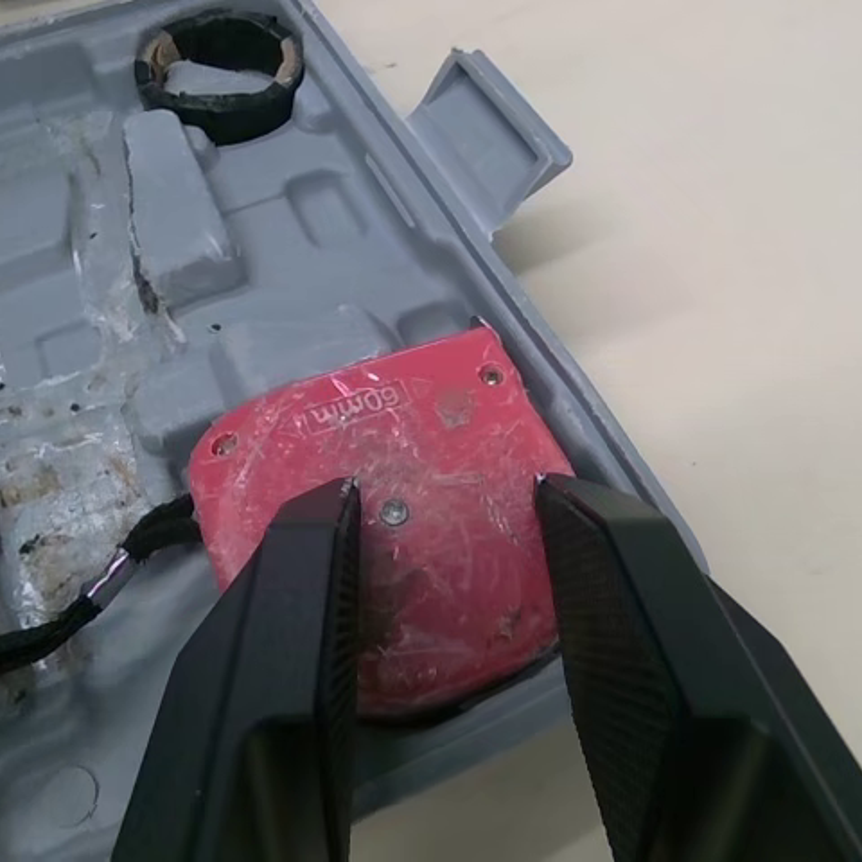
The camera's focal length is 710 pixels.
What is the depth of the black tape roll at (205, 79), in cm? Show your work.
True span ~ 4.2 cm
Edges: (135, 79), (300, 79)
Apparent span = 300 - 135 = 165 px
Depth = focal length * true span / apparent span = 710 * 4.2 / 165 = 18.1 cm
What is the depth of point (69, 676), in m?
0.111
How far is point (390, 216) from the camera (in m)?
0.158
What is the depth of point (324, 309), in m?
0.145
